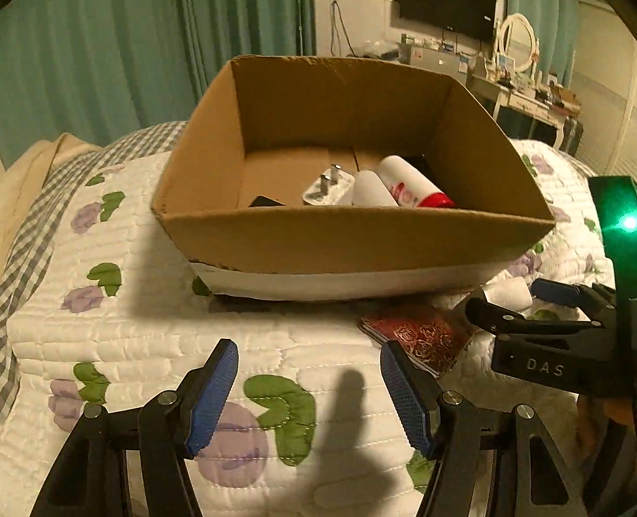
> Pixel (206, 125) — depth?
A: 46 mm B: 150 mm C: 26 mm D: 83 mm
B: 150 mm
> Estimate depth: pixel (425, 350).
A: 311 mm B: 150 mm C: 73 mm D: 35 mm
B: 150 mm
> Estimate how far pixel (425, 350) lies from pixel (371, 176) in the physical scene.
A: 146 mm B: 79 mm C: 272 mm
A: 146 mm
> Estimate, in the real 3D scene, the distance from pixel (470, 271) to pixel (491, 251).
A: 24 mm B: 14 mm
A: 24 mm
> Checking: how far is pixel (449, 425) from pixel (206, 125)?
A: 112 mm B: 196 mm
B: 196 mm
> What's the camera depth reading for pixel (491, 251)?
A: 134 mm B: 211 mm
A: 134 mm
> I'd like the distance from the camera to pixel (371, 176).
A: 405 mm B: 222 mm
B: 222 mm
